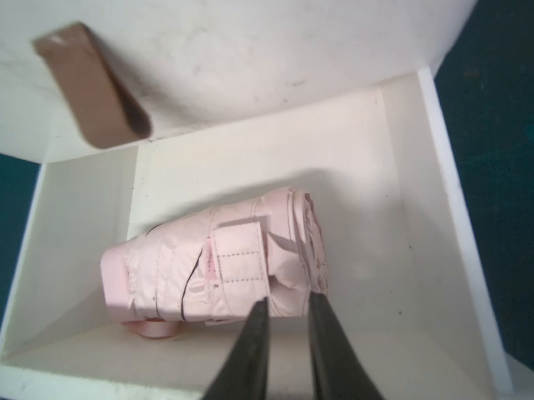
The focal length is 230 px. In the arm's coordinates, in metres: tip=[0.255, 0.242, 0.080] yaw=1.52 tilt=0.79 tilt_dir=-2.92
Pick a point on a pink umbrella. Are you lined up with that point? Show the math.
Pink umbrella: at (205, 268)
Going straight down, the gripper lands at: (293, 310)
Gap right in the image: about -0.048 m
Gap up in the image: about 0.017 m
Image right, in the arm's axes = (cos(yaw), sin(yaw)) = (cos(1.52), sin(1.52)) = (0.051, 0.999)
Image up, in the arm's axes = (-sin(yaw), cos(yaw)) = (-0.999, 0.051)
Move = gap right * image right + gap up * image up = -0.048 * (0.051, 0.999) + 0.017 * (-0.999, 0.051) = (-0.019, -0.047) m
Goal = tip + move = (0.255, 0.242) + (-0.019, -0.047) = (0.236, 0.195) m
Length of the move = sqrt((-0.019)^2 + (-0.047)^2) = 0.051 m
Lined up (within 0.02 m)? 0.051 >= 0.02, so no
